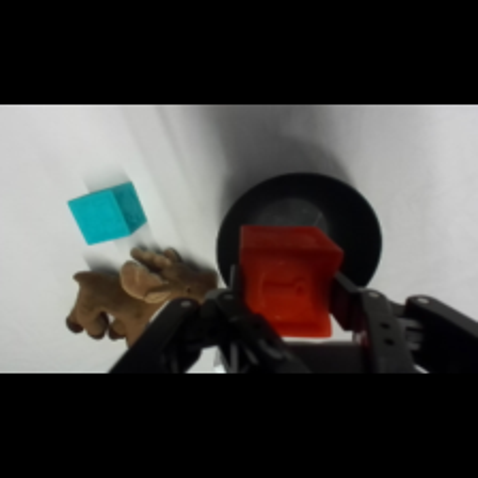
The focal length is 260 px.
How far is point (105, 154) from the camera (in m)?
0.315
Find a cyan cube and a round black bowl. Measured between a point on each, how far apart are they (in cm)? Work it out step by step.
Cyan cube: at (107, 212), depth ≈ 28.8 cm
Round black bowl: at (346, 218), depth ≈ 29.5 cm
Gap in the image plane ≈ 27.0 cm
Depth gap = 29.5 − 28.8 = 0.7 cm
Total distance = √(gap in the image plane² + depth gap²) = √(27.0² + 0.7²) = 27.0 cm
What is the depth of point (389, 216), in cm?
31.9
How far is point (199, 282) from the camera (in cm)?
33.1
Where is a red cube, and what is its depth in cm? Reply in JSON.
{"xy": [284, 278], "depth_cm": 14.1}
